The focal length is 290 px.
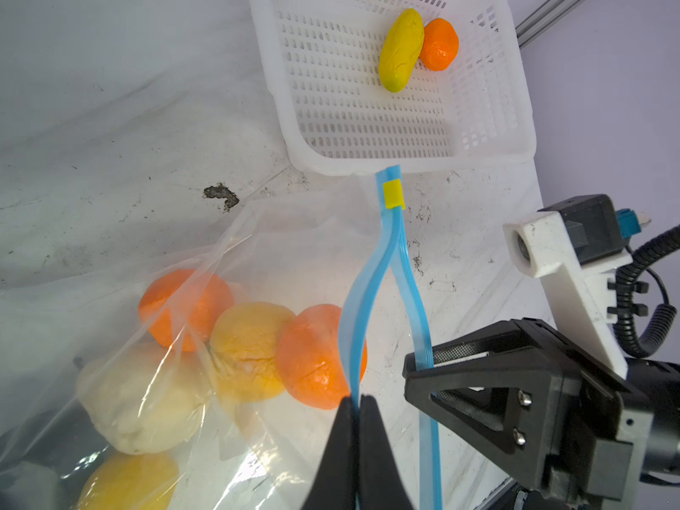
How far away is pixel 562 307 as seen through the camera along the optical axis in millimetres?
153

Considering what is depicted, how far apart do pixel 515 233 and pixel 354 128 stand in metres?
0.263

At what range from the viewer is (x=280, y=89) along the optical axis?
0.721ft

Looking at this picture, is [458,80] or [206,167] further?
[458,80]

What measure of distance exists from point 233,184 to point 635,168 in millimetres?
652

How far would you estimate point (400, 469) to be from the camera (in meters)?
0.345

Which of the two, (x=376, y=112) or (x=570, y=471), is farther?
(x=376, y=112)

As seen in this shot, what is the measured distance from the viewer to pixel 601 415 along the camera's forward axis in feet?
0.415

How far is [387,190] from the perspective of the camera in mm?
135

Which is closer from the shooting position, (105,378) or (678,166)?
(105,378)

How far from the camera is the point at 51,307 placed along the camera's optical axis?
0.772 ft

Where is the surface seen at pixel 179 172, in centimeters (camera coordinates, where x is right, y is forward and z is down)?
(-15.0, 28.1, -7.3)

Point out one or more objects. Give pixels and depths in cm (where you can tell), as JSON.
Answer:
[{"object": "white perforated basket", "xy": [358, 111], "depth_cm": 37.0}, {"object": "cream bulb", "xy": [140, 398], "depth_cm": 19.9}, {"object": "zip-top bag", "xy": [267, 247]}, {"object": "round yellow fruit", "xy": [246, 349], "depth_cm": 18.7}, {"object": "little yellow slider", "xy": [393, 194]}, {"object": "elongated yellow fruit", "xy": [399, 47], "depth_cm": 35.4}]

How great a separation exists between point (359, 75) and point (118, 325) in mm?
367

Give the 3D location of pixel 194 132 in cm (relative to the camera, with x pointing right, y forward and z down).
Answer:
(-14.1, 29.1, -11.2)

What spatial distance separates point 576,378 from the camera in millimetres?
137

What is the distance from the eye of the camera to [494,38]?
1.250 feet

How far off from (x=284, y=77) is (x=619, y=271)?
0.814 ft
